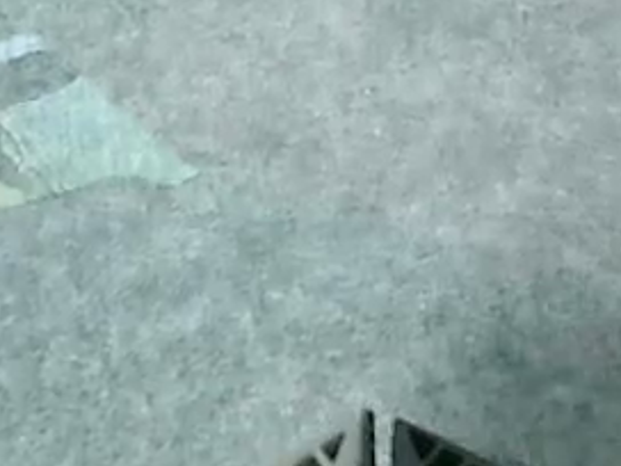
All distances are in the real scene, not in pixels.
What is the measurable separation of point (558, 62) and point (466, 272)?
0.122ft

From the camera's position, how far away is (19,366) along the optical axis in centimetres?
18.2

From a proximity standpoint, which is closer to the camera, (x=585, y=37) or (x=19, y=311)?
(x=585, y=37)

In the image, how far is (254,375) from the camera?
167 mm

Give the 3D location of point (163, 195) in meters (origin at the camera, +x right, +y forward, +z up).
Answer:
(-0.025, 0.182, 0.006)

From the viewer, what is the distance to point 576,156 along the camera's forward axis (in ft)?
0.520

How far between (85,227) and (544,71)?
0.271ft

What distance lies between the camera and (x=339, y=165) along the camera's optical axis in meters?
0.172

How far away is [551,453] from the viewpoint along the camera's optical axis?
5.81 inches

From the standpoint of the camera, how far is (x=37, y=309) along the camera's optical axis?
18.4 cm

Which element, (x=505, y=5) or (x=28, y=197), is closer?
(x=505, y=5)

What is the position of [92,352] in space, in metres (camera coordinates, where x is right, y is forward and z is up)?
(-0.036, 0.178, -0.020)

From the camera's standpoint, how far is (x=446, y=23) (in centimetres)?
17.2

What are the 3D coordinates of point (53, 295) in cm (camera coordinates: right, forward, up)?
(-4.3, 18.4, -1.1)

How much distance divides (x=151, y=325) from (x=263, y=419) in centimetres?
2.6

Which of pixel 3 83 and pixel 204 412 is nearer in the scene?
pixel 204 412

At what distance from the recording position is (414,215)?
0.165 metres

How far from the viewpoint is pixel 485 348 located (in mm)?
155

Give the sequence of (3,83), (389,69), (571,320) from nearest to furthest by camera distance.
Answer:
(571,320)
(389,69)
(3,83)

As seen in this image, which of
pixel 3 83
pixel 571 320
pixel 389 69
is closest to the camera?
pixel 571 320

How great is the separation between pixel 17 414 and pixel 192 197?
0.046m

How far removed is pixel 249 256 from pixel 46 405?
0.138 feet

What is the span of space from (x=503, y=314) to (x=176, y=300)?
55mm
